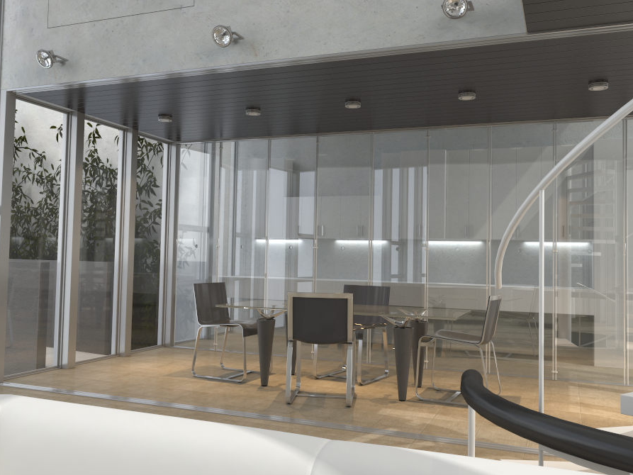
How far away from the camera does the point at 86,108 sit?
643cm

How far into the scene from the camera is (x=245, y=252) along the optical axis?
788cm

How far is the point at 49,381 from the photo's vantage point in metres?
5.89

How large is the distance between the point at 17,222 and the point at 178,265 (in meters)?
2.53

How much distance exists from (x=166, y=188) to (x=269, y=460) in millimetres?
7018

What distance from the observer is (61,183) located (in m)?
6.55

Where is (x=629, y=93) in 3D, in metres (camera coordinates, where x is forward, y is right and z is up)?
(5.49, 2.73, 1.26)

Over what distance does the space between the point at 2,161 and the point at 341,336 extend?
11.4 ft

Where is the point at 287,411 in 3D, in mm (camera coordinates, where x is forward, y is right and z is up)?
(4936, -228, -1360)

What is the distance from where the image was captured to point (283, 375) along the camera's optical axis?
6437 millimetres

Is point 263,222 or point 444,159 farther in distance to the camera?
point 263,222

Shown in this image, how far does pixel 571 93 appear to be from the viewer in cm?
552

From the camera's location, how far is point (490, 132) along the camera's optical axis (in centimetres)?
687

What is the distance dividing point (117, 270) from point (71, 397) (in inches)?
93.2

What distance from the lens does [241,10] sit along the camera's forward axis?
16.0ft

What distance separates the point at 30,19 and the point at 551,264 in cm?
560

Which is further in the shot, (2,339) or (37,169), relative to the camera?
(37,169)

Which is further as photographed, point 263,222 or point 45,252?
point 263,222

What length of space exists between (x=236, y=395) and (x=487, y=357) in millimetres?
2856

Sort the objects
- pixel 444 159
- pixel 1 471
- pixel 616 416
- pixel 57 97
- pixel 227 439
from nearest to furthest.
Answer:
pixel 227 439 < pixel 1 471 < pixel 616 416 < pixel 57 97 < pixel 444 159

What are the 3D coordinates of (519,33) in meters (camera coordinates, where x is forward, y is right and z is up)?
(4.10, 1.33, 1.33)

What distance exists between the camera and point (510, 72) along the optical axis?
4.95m

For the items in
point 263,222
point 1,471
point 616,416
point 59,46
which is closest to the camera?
point 1,471
